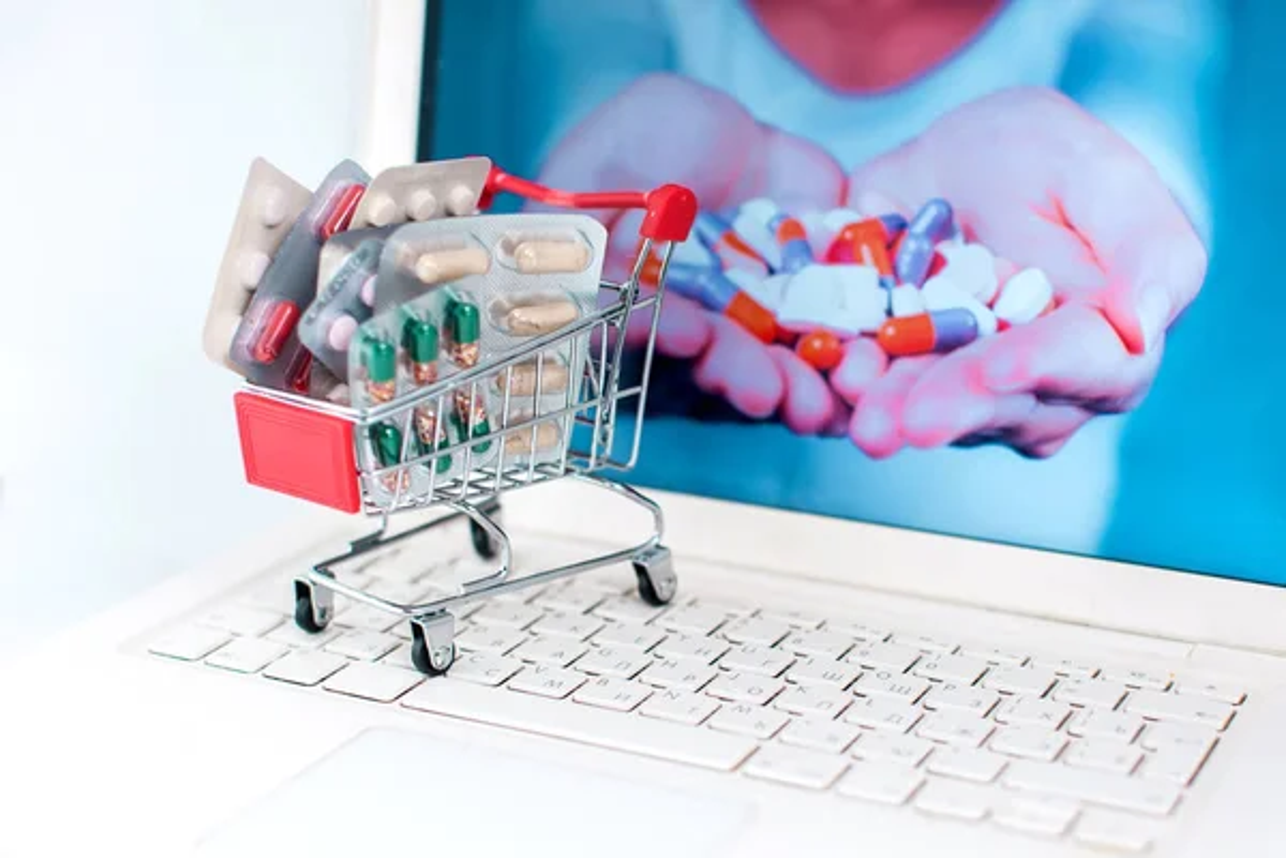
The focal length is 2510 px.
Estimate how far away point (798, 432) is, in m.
0.690
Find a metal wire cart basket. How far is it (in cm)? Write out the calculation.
Location: (487, 447)
Edge pixels: (294, 580), (693, 219)
Size in the image = √((693 - 294)² + (580 - 219)²) = 538 px
Physical size ≈ 13.5 cm
Depth = focal length · physical size / size in the image = 2510 · 13.5 / 538 = 63.0 cm
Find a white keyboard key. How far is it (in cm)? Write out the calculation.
Location: (584, 726)
Edge pixels: (408, 696), (751, 751)
Size in the image = √((751 - 408)² + (751 - 696)²) = 347 px
Physical size ≈ 8.2 cm
Depth = focal length · physical size / size in the image = 2510 · 8.2 / 347 = 59.3 cm
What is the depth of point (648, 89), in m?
0.702
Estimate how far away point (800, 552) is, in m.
0.688
